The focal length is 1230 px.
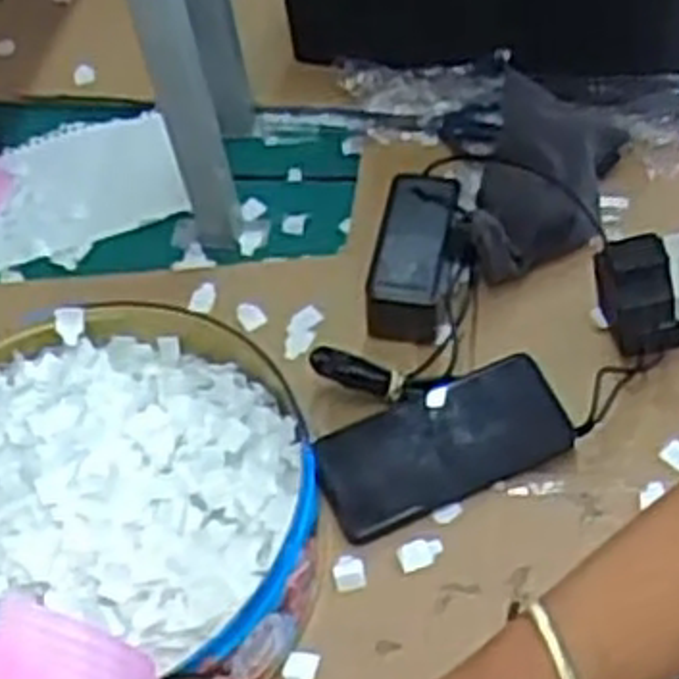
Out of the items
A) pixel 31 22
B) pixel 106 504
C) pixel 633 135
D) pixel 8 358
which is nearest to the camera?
pixel 106 504

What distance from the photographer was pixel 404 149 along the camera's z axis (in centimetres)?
103.4

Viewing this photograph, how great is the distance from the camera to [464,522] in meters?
0.80

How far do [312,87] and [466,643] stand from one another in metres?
0.53

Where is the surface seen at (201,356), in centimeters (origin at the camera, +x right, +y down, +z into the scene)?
(-9.5, 1.1, 85.7)

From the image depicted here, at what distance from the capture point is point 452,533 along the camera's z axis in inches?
31.15

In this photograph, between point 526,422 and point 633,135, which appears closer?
point 526,422

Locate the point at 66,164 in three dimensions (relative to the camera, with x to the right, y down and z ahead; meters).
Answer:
(-0.234, -0.151, 1.065)

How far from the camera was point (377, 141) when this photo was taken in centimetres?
104.2

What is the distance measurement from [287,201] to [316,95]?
0.376 feet

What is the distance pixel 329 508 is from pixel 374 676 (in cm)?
10.5

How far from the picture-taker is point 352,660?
0.75 metres

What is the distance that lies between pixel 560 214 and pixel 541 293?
61 mm

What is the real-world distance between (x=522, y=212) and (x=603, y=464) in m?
0.20

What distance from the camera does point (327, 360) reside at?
0.86m

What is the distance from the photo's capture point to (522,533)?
2.587 ft

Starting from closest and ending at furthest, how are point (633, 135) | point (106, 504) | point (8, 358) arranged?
point (106, 504) → point (8, 358) → point (633, 135)

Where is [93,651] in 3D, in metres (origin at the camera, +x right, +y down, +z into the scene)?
(-0.120, 0.152, 0.623)

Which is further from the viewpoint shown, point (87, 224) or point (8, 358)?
point (87, 224)

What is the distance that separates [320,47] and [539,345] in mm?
376

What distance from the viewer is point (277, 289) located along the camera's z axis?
0.95 metres

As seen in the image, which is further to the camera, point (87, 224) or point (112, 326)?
point (87, 224)

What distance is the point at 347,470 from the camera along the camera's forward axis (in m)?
0.80
